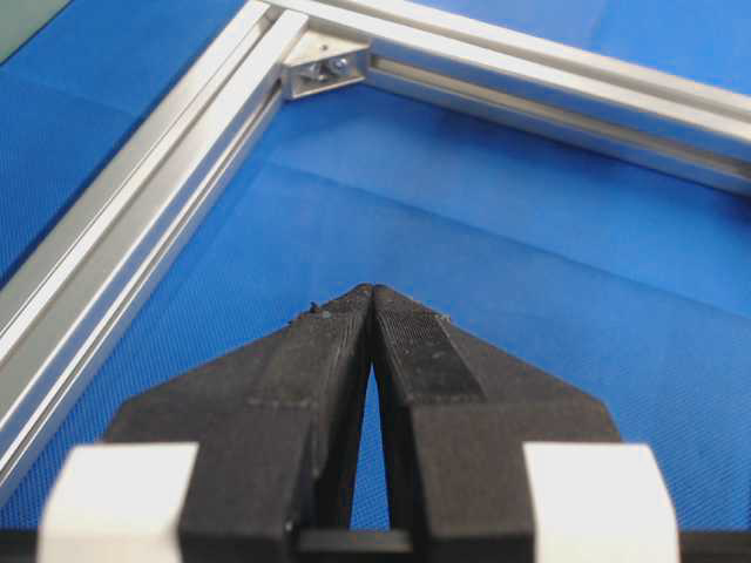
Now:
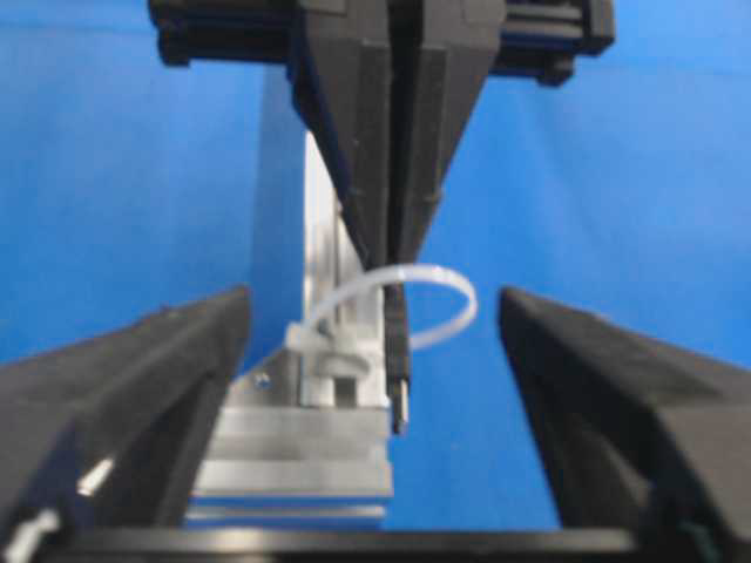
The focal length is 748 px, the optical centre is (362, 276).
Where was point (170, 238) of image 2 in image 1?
out of view
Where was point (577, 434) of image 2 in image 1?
on the gripper
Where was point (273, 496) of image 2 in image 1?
out of view
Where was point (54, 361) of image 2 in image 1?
on the gripper
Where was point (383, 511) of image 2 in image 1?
out of view
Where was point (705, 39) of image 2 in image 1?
out of view
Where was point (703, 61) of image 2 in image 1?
out of view
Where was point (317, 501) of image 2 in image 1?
out of view
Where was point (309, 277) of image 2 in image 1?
out of view
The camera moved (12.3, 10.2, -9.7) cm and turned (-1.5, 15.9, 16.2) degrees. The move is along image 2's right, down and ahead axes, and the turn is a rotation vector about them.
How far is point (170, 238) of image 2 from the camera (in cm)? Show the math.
Same point in image 1: out of view, so can't triangulate
Depth ≈ 32.0 cm
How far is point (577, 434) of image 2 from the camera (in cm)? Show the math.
Same point in image 1: it moves with the camera, so can't triangulate
Depth ≈ 12.6 cm
